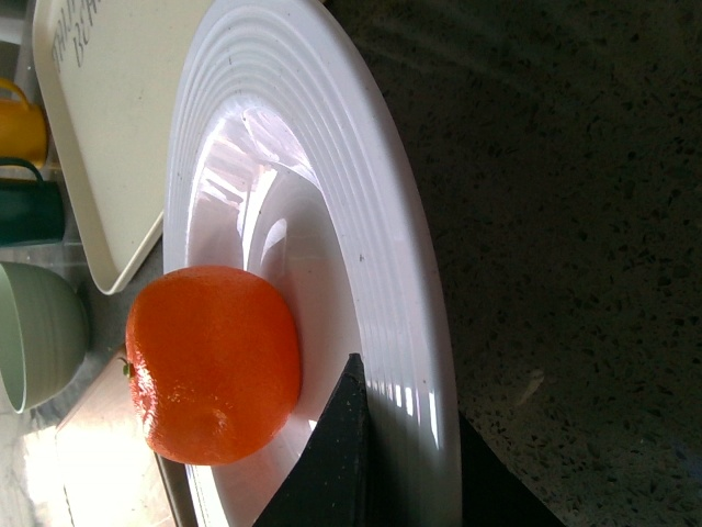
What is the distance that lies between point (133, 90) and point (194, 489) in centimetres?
23.8

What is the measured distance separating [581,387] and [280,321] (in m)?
0.094

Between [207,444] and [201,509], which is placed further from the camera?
[201,509]

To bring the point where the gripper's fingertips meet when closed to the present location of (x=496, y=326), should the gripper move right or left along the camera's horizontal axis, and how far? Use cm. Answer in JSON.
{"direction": "right", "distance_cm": 3.4}

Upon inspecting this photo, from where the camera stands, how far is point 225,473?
175 mm

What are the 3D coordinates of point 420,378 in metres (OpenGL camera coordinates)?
(0.010, -0.016, -0.064)

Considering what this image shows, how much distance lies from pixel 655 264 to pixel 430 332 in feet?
0.237

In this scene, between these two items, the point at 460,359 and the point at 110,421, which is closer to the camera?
the point at 460,359

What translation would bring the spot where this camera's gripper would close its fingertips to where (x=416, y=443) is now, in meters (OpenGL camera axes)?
(0.002, -0.004, 0.034)

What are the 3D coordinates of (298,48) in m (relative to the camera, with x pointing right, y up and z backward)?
(-0.010, 0.043, -0.085)

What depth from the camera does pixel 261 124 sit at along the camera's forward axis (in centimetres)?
13.3

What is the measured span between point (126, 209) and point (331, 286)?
0.735 ft

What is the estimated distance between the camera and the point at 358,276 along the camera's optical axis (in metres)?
0.080

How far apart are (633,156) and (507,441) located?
0.277 ft

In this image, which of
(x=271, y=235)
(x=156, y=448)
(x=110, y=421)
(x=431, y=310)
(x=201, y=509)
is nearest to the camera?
(x=431, y=310)

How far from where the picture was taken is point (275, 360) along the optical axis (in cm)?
14.6

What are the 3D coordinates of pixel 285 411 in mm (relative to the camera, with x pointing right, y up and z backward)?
(-23, -50, -153)

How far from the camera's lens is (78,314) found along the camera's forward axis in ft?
1.363

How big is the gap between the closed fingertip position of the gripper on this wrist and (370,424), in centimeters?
2.2

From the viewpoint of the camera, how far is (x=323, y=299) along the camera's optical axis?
14.5cm

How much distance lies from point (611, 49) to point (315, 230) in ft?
0.306

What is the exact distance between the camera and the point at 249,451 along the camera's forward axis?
147 millimetres

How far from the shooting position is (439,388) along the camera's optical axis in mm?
61

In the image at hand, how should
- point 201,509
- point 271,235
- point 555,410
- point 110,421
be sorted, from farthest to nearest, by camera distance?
1. point 110,421
2. point 201,509
3. point 271,235
4. point 555,410

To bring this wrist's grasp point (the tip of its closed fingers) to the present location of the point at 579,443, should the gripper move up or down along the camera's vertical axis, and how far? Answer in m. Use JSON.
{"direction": "down", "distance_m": 0.024}

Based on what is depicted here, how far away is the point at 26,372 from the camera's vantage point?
14.83 inches
